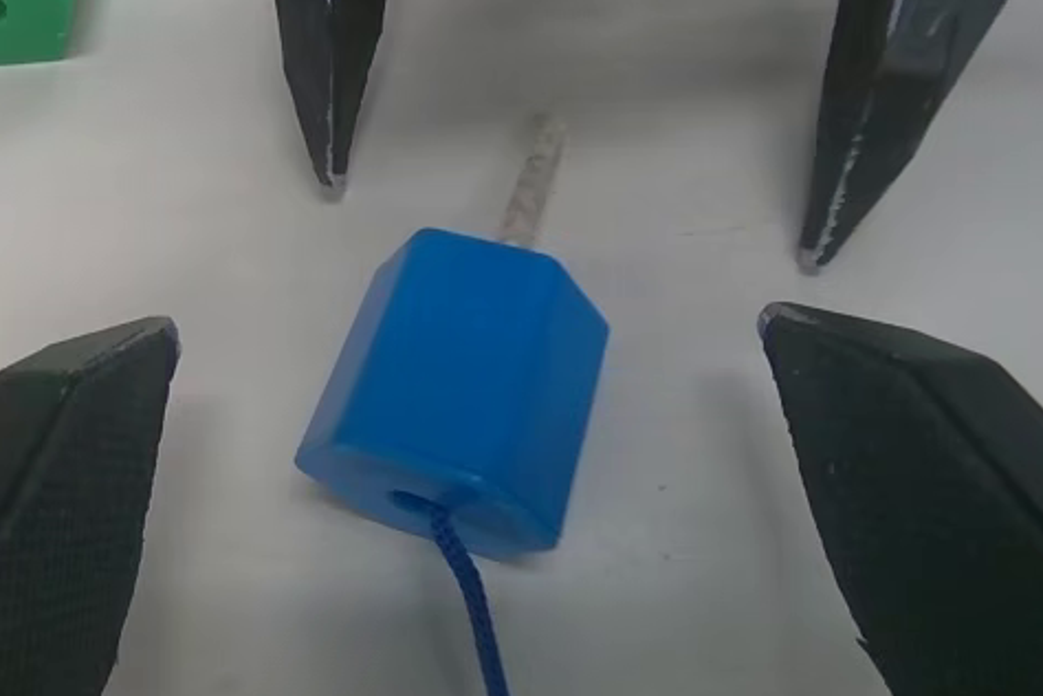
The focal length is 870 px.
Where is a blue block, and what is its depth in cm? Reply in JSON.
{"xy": [460, 393], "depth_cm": 9.6}
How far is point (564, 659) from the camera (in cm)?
10.3
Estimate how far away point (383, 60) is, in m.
0.161
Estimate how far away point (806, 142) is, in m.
0.140
